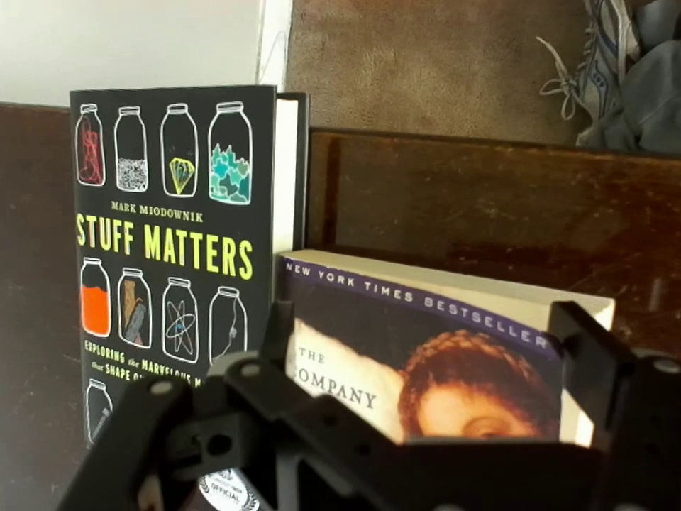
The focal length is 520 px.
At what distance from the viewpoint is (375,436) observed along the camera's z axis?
0.291 ft

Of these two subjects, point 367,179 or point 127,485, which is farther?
point 367,179

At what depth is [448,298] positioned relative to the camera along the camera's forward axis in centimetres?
18.6

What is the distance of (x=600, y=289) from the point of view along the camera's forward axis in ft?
0.629

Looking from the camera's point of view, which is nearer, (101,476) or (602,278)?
(101,476)

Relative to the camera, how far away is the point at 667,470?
8.0cm

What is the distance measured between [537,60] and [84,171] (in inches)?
34.67

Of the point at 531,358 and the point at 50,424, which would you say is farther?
the point at 50,424

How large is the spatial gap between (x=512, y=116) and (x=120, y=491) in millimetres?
1015

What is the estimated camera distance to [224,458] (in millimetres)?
115

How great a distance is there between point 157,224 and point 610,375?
21.5 centimetres

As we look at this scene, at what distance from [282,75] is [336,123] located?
18.6 centimetres

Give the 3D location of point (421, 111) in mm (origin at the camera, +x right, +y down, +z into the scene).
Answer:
(166, -296, 1073)

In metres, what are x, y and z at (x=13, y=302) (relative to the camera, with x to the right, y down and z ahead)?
(-0.251, 0.036, 0.392)

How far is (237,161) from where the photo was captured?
0.231 metres

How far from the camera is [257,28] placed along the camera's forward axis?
113.5cm

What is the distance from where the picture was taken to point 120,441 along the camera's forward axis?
0.303 feet

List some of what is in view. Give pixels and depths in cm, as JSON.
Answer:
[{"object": "paperback", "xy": [401, 363], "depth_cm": 20.0}]
